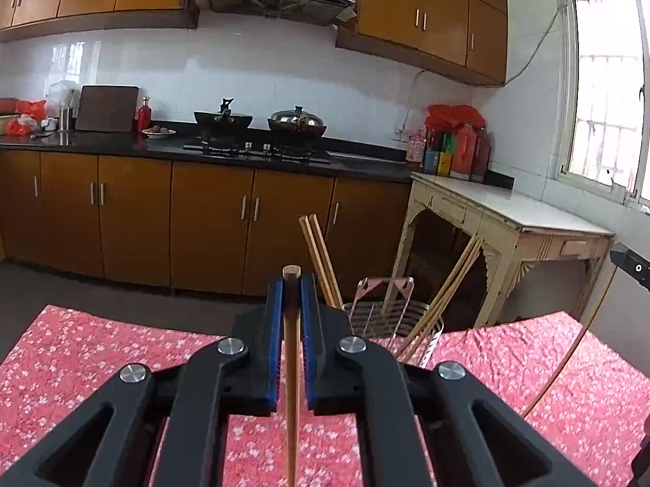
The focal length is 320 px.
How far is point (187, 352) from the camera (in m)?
0.409
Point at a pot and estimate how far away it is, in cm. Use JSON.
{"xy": [292, 123], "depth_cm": 154.8}
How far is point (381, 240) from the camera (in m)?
1.598
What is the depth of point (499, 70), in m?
1.629
